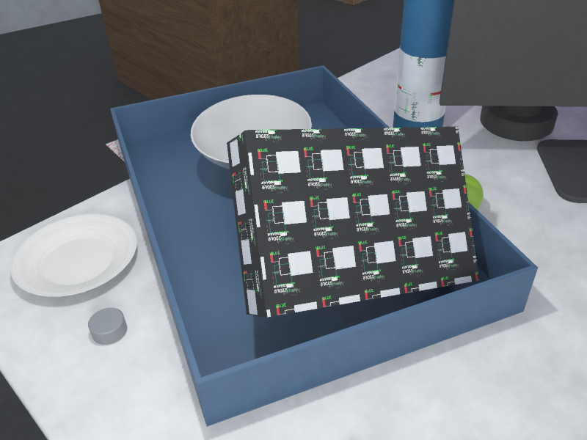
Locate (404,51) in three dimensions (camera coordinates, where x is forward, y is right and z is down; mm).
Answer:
(936, 181, -273)

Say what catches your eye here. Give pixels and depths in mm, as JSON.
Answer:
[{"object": "plate", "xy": [73, 255], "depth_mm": 806}]

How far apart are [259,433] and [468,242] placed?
0.33 metres

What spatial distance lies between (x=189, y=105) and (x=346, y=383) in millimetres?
606

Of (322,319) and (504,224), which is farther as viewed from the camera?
(504,224)

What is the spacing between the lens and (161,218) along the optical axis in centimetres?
86.3

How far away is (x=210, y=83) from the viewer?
7.024ft

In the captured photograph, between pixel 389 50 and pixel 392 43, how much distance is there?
3.70 inches

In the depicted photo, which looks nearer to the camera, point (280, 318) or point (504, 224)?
point (280, 318)

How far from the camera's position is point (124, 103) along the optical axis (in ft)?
8.34

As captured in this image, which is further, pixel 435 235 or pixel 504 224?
pixel 504 224

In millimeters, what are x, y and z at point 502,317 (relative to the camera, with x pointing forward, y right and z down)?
(694, 252, 117)

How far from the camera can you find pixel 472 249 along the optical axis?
2.282 feet

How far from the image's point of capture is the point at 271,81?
1.07 meters

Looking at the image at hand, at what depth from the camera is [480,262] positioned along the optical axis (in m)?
0.76

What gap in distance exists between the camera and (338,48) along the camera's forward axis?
293.5cm

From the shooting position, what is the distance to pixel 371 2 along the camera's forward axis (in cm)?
344.0

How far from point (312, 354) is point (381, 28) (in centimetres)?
281.8
